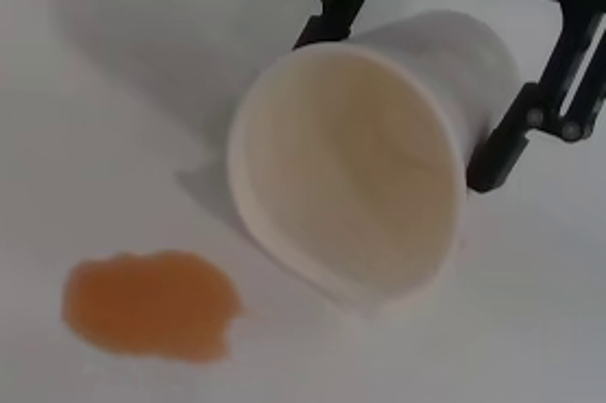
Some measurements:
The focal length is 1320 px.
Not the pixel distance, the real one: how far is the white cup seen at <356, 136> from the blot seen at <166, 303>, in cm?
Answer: Straight line: 7.8 centimetres.
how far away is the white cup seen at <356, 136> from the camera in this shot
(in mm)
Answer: 387 millimetres.
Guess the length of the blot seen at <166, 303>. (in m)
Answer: It's about 0.047 metres long.
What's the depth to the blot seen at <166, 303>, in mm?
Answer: I'd estimate 352 millimetres.
